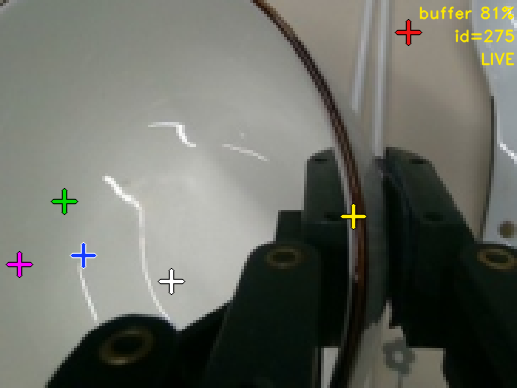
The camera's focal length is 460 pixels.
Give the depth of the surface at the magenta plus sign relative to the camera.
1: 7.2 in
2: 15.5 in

1

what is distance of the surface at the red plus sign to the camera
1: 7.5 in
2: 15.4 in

1

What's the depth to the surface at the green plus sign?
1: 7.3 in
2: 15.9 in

1

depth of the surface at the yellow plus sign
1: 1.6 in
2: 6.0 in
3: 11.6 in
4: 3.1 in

4

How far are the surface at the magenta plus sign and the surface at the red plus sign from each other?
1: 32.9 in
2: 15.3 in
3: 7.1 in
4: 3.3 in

3

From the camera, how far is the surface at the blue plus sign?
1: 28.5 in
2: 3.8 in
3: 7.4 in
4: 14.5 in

3

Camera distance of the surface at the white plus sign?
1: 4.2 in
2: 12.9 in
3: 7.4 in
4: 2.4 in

3

